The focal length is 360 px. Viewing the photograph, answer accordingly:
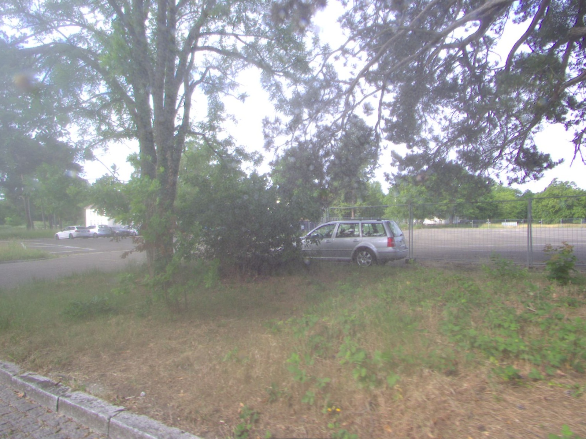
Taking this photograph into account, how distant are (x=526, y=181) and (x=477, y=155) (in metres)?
2.26

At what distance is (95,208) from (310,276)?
4.89 m

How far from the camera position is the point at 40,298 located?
6218 mm

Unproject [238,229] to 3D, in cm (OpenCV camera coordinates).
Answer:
(-116, 20, 772)

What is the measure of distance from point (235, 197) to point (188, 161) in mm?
4800

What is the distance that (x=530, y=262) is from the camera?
1196cm

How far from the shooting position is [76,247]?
22675 mm

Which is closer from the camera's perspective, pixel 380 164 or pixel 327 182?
pixel 327 182

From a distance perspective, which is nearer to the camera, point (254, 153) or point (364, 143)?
point (364, 143)

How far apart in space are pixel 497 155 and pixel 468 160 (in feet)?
2.53

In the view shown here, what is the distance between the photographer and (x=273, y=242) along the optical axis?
8.45 meters

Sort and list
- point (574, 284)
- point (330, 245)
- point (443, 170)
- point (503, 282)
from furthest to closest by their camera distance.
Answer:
point (443, 170) → point (330, 245) → point (574, 284) → point (503, 282)

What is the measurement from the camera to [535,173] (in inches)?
411

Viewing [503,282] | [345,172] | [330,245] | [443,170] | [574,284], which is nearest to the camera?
[503,282]

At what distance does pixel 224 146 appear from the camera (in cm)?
1035

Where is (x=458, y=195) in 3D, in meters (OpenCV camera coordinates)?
(5.07, -0.71, 11.00)

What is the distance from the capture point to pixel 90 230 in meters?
40.1

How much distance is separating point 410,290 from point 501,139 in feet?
23.3

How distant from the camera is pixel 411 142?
35.1ft

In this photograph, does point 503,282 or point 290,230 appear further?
point 290,230

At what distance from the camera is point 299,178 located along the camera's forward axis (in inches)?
329

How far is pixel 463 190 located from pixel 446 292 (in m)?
6.08

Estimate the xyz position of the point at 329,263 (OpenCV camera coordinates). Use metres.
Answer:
(1.03, 1.20, 10.18)
